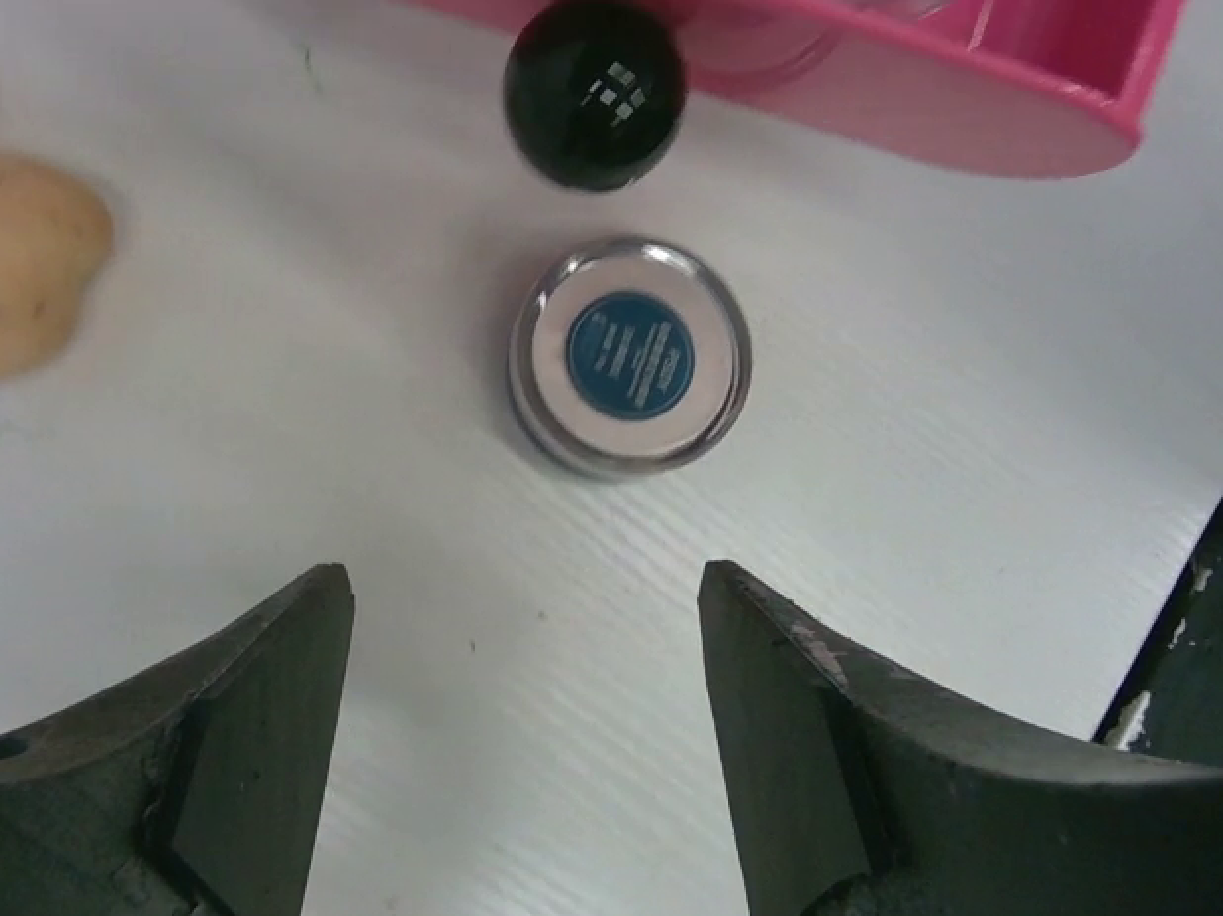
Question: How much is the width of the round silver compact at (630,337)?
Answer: 2.6 inches

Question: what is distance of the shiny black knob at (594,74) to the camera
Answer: 5.2 inches

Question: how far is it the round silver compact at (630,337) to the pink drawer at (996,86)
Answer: 4.4 inches

